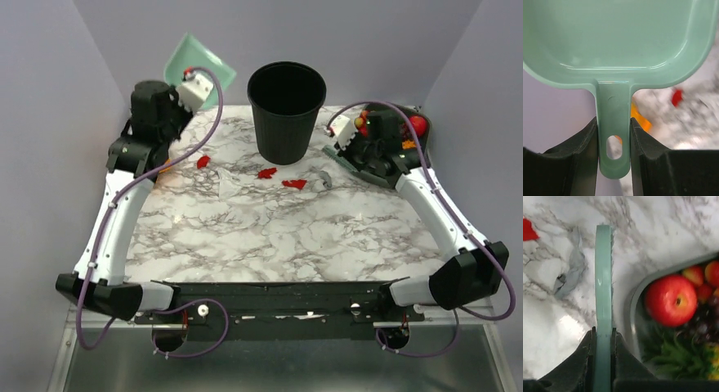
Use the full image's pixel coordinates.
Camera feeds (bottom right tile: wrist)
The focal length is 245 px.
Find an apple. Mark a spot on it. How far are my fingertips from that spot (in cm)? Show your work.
Where the fingertips would meet: at (605, 337), depth: about 14.9 cm
Apple: at (671, 298), depth: about 34.4 cm
Ahead = object depth - fingertip depth = 34.4 - 14.9 = 19.5 cm
Right of the fingertips: about 8.5 cm
Down from the fingertips: about -2.8 cm
Total distance = sqrt(ahead^2 + right^2 + down^2) = sqrt(19.5^2 + 8.5^2 + (-2.8)^2) = 21.5 cm
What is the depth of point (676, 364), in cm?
36.4
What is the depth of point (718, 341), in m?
0.387
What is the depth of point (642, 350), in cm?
39.7
